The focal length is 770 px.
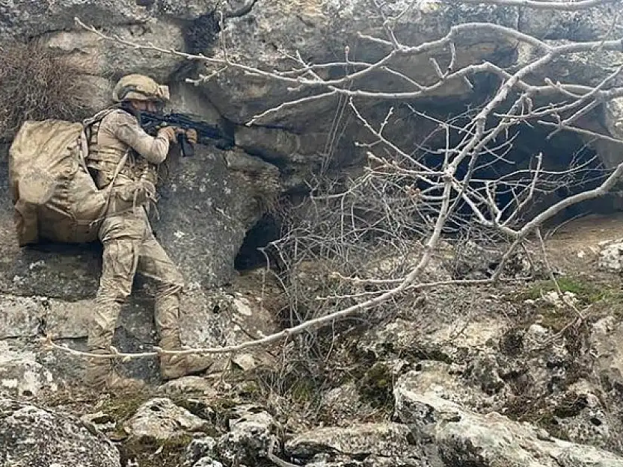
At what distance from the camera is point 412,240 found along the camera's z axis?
6.18 metres

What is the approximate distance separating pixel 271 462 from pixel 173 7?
401 centimetres

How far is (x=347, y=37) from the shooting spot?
6.48 meters

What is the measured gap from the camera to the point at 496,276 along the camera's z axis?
3922mm

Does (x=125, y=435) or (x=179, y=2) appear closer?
(x=125, y=435)

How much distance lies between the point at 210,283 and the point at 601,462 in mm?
3636

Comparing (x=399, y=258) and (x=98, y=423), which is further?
(x=399, y=258)

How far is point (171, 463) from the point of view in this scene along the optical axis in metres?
4.04

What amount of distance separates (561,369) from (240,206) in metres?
3.38

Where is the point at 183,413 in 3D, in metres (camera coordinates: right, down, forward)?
(-0.73, 1.04, 4.47)

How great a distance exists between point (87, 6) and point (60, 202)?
5.65 feet

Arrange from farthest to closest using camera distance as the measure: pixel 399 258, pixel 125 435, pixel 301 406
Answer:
pixel 399 258 > pixel 301 406 > pixel 125 435

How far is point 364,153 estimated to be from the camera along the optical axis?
24.5 feet

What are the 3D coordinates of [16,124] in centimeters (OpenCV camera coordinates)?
(-236, -87, 627)

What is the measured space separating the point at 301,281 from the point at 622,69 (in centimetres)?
349

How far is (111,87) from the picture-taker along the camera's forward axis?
21.2 feet

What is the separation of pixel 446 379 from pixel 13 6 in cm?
455

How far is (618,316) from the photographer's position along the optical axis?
4.37m

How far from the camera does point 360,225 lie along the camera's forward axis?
700 cm

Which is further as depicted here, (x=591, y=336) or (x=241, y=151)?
(x=241, y=151)

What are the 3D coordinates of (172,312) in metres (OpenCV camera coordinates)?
(-1.03, 0.59, 5.77)

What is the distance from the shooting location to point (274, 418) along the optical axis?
460 centimetres

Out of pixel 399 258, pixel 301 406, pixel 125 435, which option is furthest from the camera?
pixel 399 258
